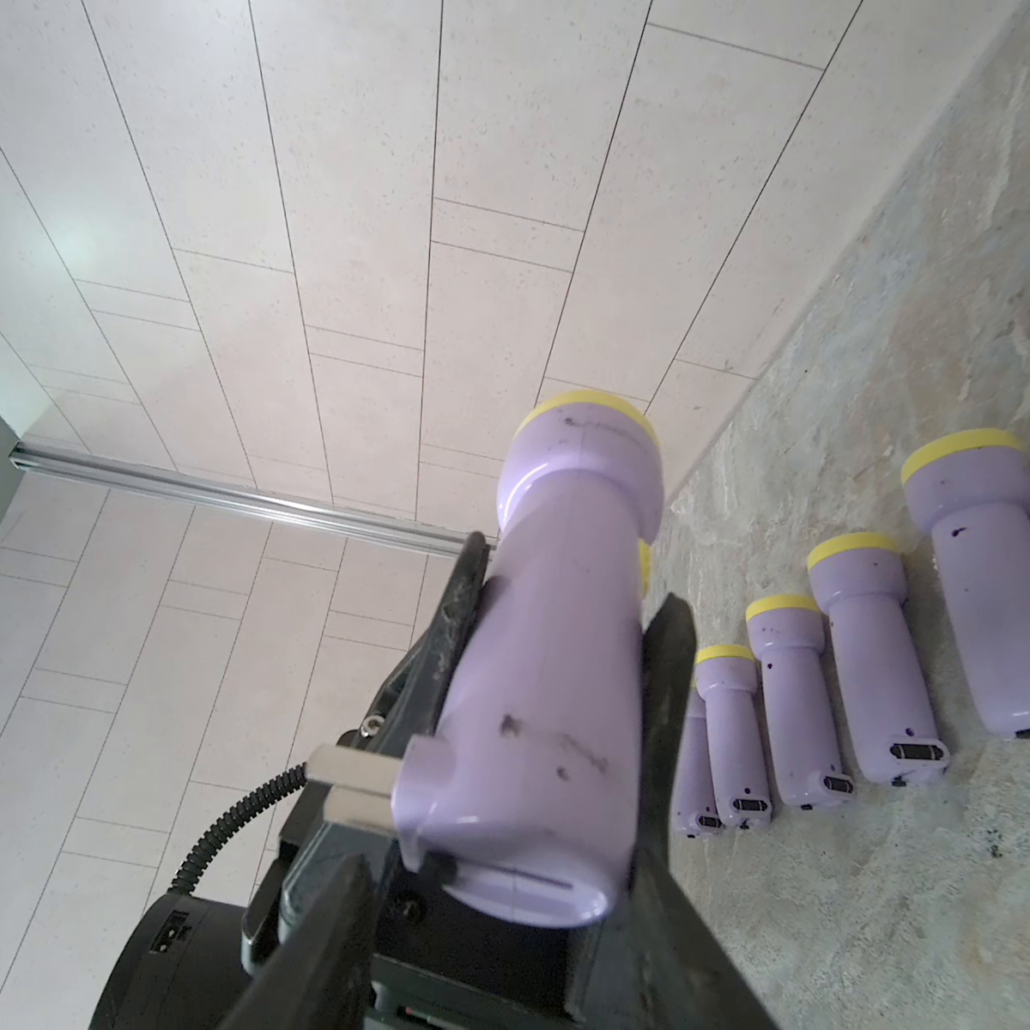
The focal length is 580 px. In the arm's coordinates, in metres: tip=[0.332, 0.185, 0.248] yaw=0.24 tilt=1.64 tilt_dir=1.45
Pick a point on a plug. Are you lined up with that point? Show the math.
Plug: pixel (356, 784)
Spot straight below the gripper: (545, 886)
Error right in the image ≈ -0.003 m
Error up in the image ≈ 0.024 m
Image right, in the arm's axes = (cos(yaw), sin(yaw)) = (cos(0.24), sin(0.24)) = (0.971, 0.238)
Image up, in the arm's axes = (-sin(yaw), cos(yaw)) = (-0.238, 0.971)
Move = error right · image right + error up · image up = -0.003 · (0.971, 0.238) + 0.024 · (-0.238, 0.971) = (-0.009, 0.023) m
Target = tip + move = (0.332, 0.185) + (-0.009, 0.023) = (0.323, 0.208) m
Distance to move = √((-0.009)² + 0.023²) = 0.025 m
Lined up (within 0.02 m)? 0.025 ≥ 0.02, so no
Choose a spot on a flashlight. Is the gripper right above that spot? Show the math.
Flashlight: pixel (547, 668)
Spot straight below the gripper: (545, 886)
Error right in the image ≈ 0.027 m
Error up in the image ≈ 0.022 m
Image right, in the arm's axes = (cos(yaw), sin(yaw)) = (cos(0.24), sin(0.24)) = (0.971, 0.238)
Image up, in the arm's axes = (-sin(yaw), cos(yaw)) = (-0.238, 0.971)
Move = error right · image right + error up · image up = 0.027 · (0.971, 0.238) + 0.022 · (-0.238, 0.971) = (0.021, 0.028) m
Target = tip + move = (0.332, 0.185) + (0.021, 0.028) = (0.353, 0.213) m
Distance to move = √(0.021² + 0.028²) = 0.035 m
Lined up (within 0.02 m)? 0.035 ≥ 0.02, so no
